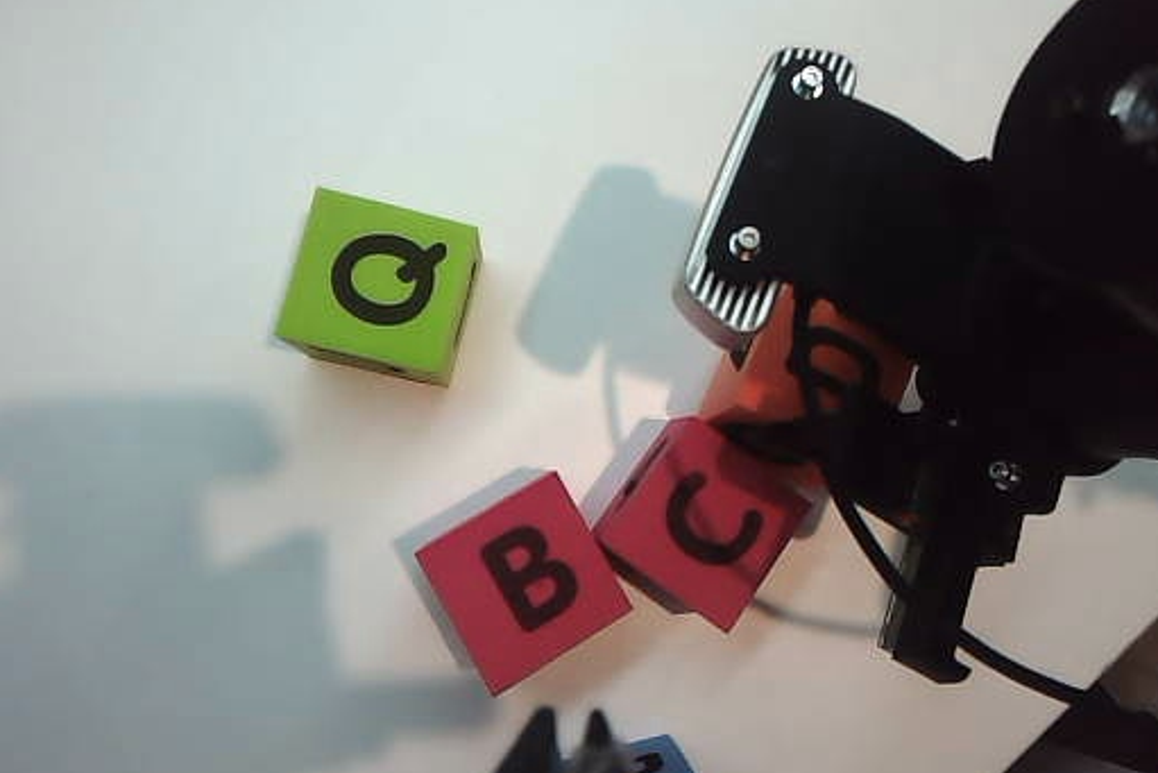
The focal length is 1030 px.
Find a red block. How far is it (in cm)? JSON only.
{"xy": [524, 583], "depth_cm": 32.0}
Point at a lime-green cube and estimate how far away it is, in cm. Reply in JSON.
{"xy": [384, 277], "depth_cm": 32.6}
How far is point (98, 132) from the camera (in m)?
0.37
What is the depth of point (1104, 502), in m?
0.41
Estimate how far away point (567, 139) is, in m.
0.39
